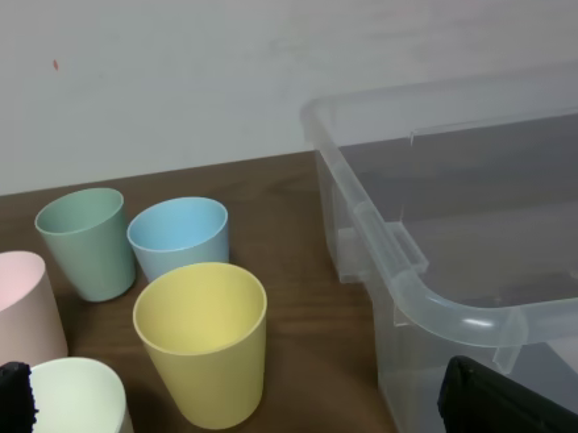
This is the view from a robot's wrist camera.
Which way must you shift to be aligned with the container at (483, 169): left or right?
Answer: Right.
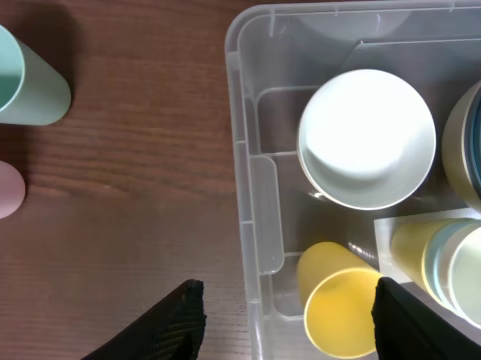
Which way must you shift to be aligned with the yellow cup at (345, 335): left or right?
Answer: Right.
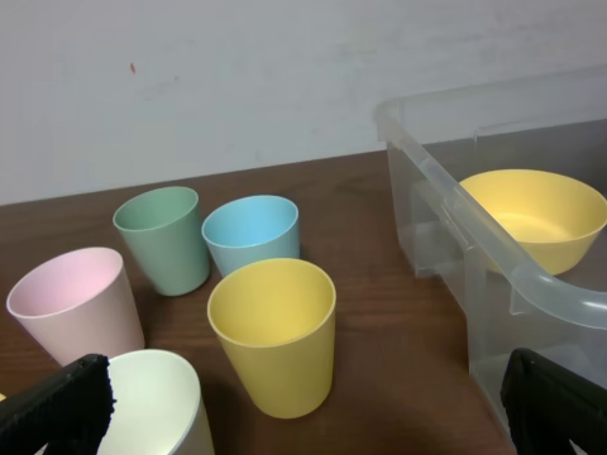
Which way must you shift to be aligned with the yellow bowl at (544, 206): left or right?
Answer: Right.
